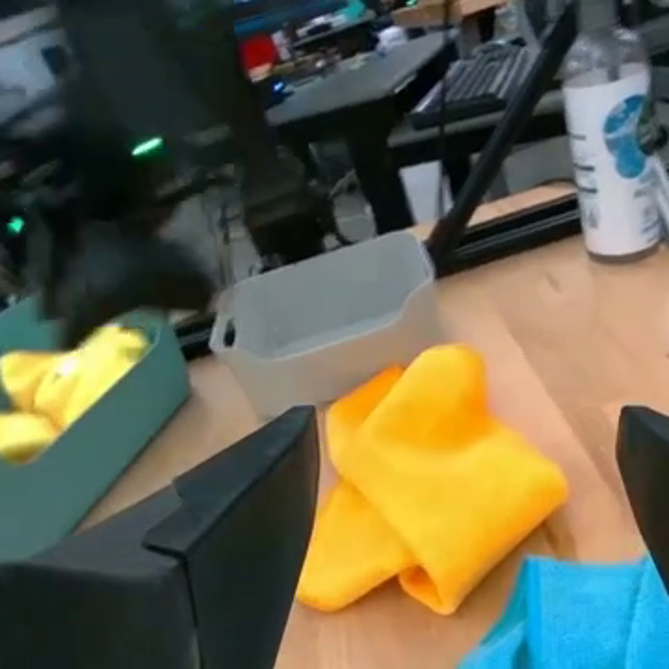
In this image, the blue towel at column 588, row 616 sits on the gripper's right.
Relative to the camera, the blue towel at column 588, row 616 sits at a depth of 275 millimetres.
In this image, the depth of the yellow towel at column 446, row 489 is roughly 340 millimetres.
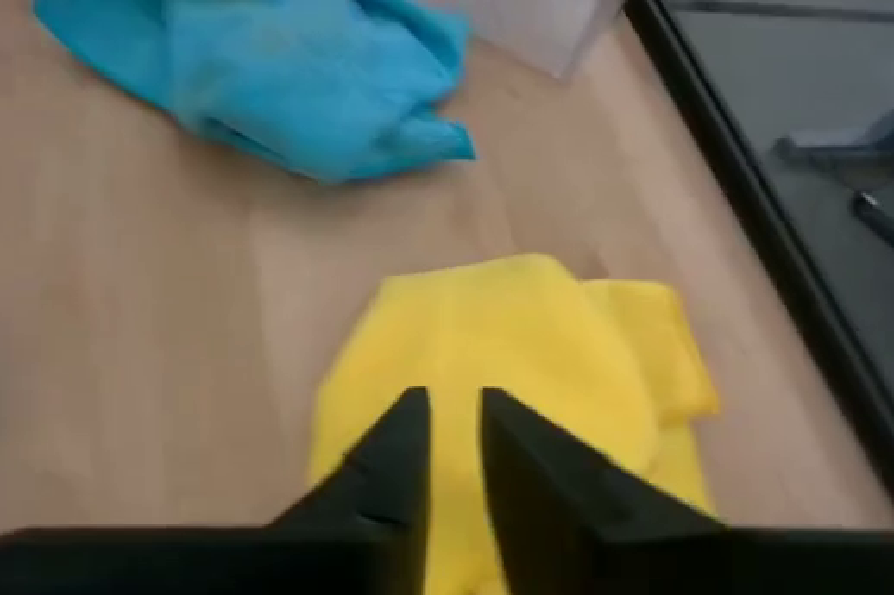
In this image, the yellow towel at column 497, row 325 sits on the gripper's right.
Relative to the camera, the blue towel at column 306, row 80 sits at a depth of 257 millimetres.
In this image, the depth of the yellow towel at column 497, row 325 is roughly 234 millimetres.
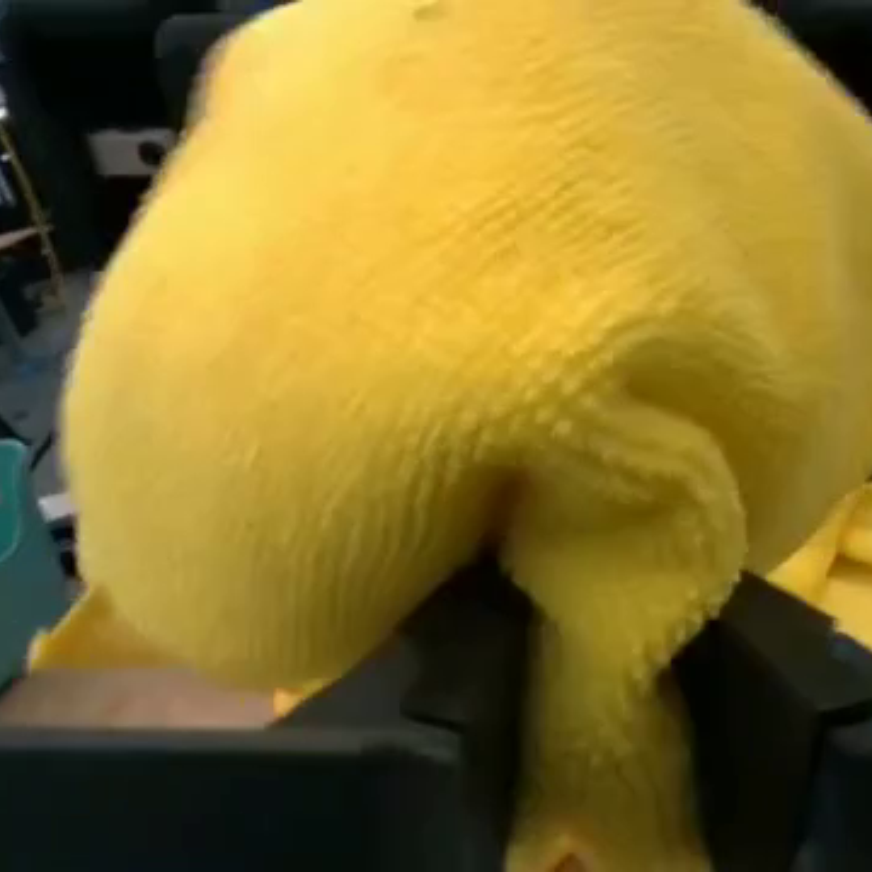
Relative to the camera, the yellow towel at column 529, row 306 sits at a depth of 77 millimetres.
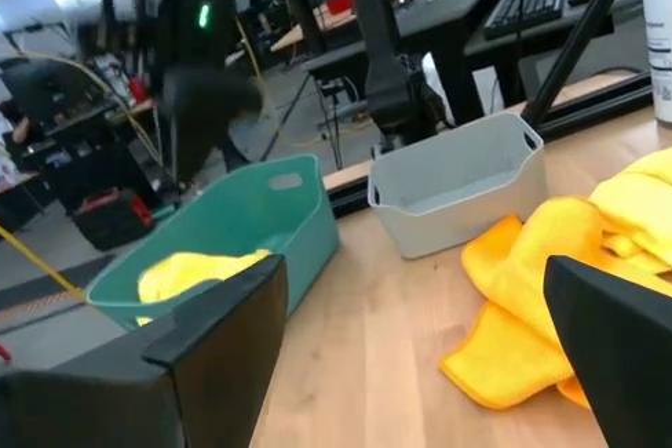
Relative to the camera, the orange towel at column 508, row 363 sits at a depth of 322 millimetres.
